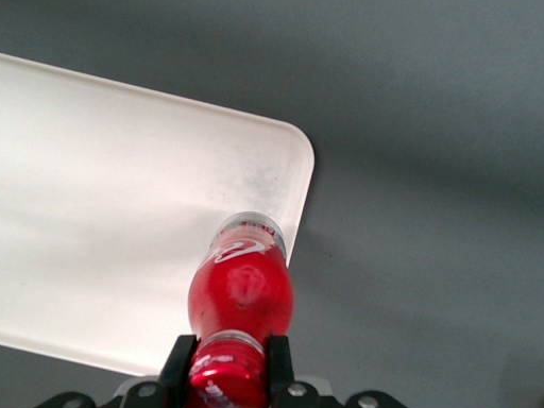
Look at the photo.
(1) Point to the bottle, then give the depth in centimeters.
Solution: <239, 295>, 16.9 centimeters
